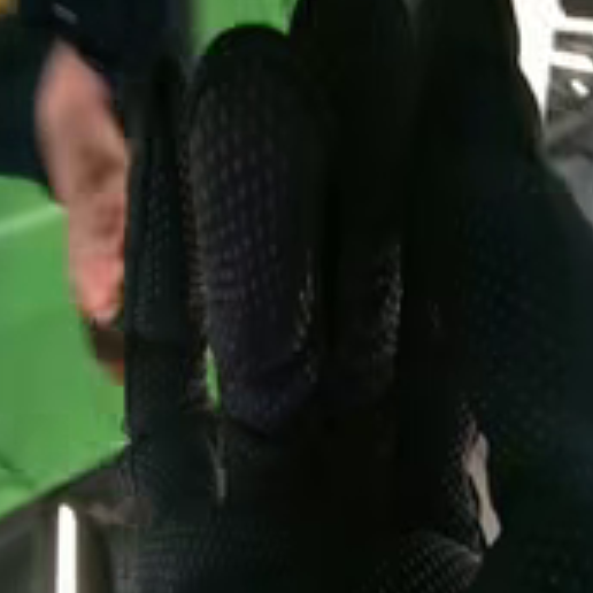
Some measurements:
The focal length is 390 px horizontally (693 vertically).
Between point (x=5, y=367) and point (x=63, y=525), what's closest to the camera?
Options: point (x=5, y=367) | point (x=63, y=525)
point (x=5, y=367)
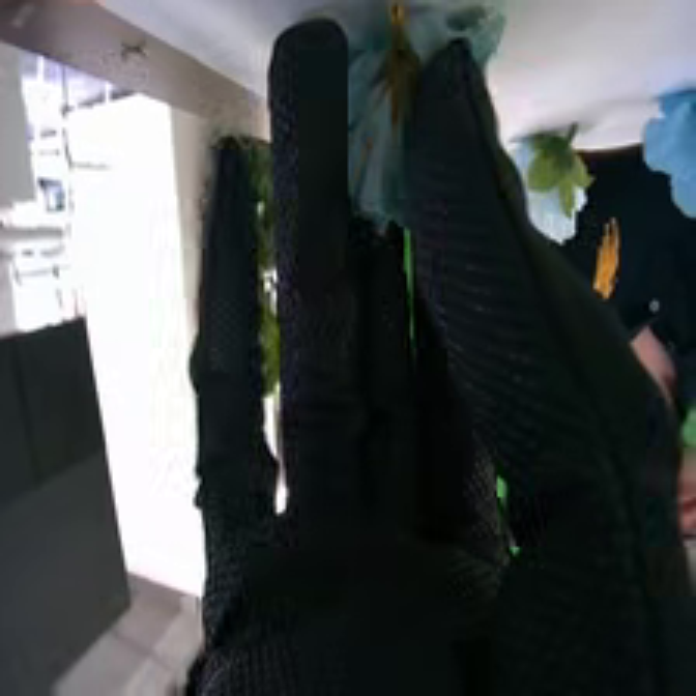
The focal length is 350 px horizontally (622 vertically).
Between point (x=119, y=567) and point (x=1, y=374), what's closest to the camera?
Options: point (x=119, y=567) | point (x=1, y=374)
point (x=1, y=374)
